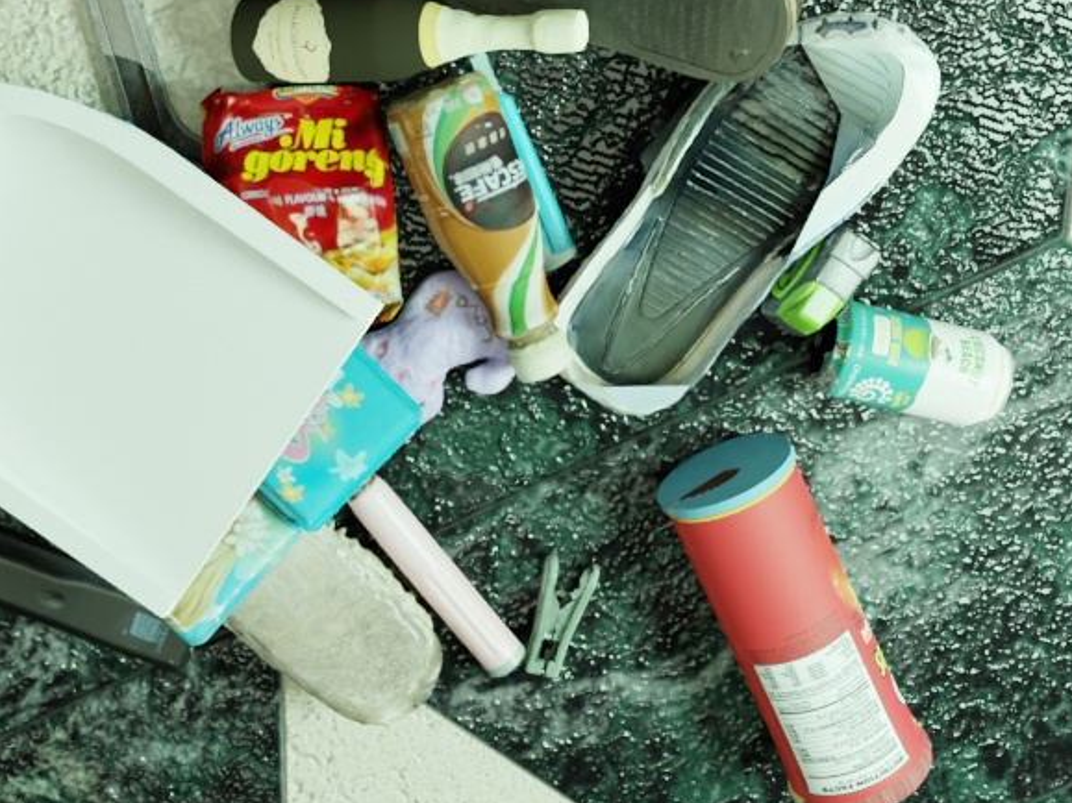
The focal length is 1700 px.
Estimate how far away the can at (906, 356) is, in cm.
94.9
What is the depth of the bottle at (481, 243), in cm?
90.9
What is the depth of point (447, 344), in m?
0.930
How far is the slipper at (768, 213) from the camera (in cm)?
91.8
